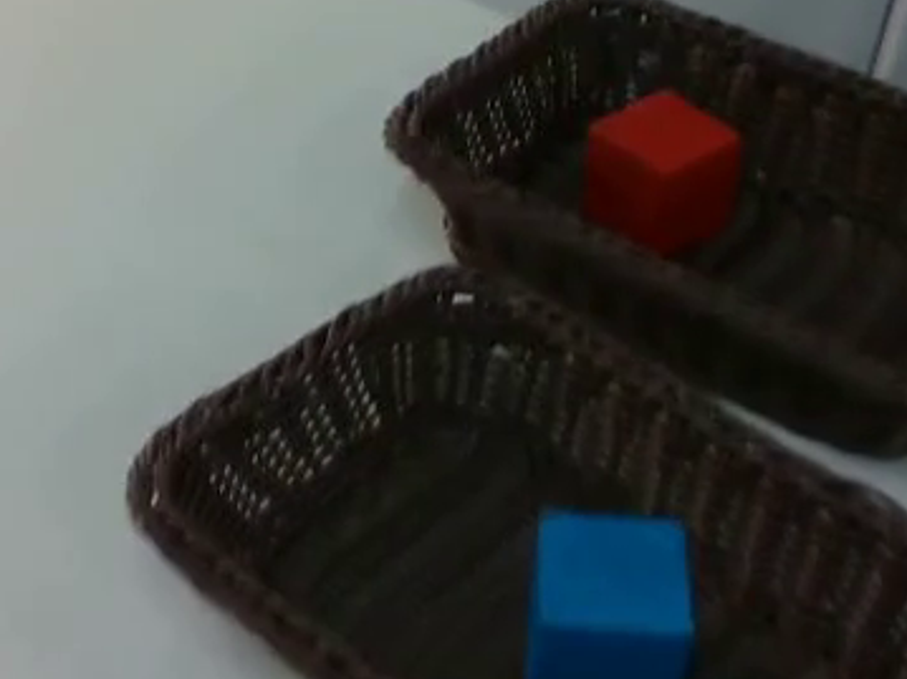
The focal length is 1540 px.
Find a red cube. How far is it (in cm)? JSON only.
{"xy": [663, 160], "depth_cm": 66.6}
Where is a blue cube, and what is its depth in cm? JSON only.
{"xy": [612, 594], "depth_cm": 49.7}
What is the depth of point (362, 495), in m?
0.59
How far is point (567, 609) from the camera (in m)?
0.49
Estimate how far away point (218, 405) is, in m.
0.56
